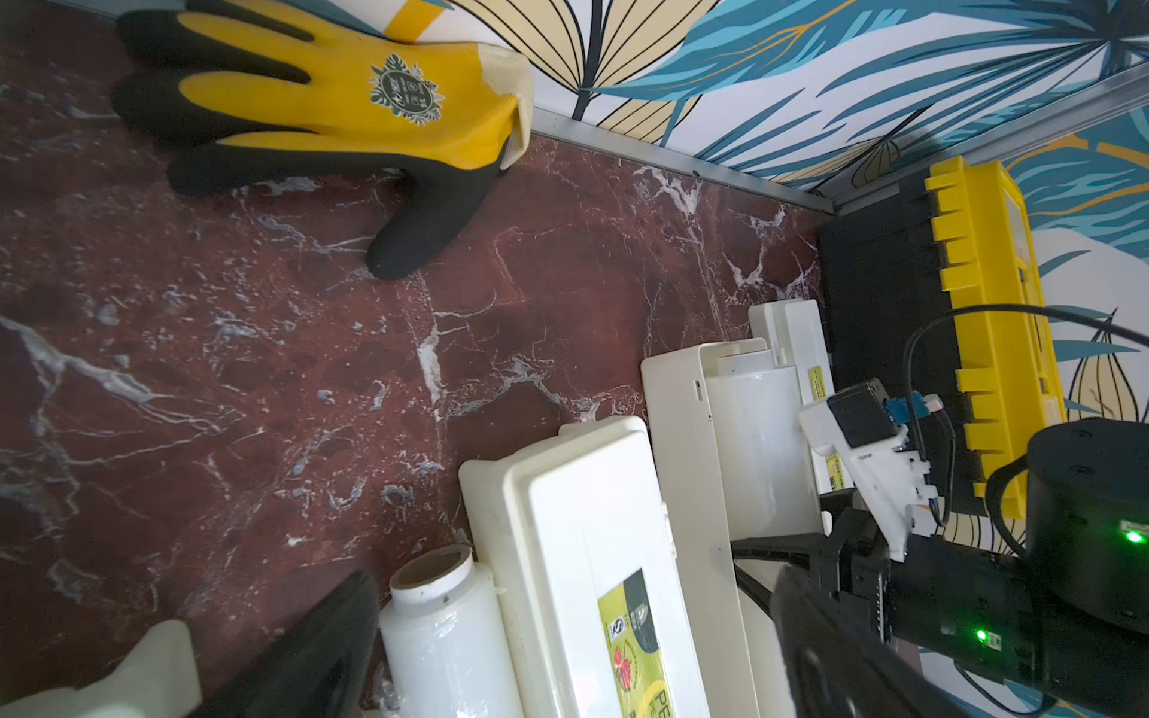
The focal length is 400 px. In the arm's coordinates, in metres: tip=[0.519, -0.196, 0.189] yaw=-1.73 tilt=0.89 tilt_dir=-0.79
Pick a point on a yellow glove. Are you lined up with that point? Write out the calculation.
Yellow glove: pixel (385, 106)
Spot straight below the gripper: (401, 507)
Error right in the picture ≈ -0.031 m
Error up in the picture ≈ 0.206 m
Picture right, in the arm's axes = (cos(yaw), sin(yaw)) = (cos(-1.73), sin(-1.73)) = (-0.159, -0.987)
Picture up, in the arm's axes = (-sin(yaw), cos(yaw)) = (0.987, -0.159)
Move = error right · picture right + error up · picture up = -0.031 · (-0.159, -0.987) + 0.206 · (0.987, -0.159) = (0.208, -0.002) m
New position = tip + move = (0.519, -0.196) + (0.208, -0.002) = (0.727, -0.198) m
Distance to move = √(0.208² + (-0.002)²) = 0.208 m
Lined up (within 0.02 m)? 0.208 ≥ 0.02, so no
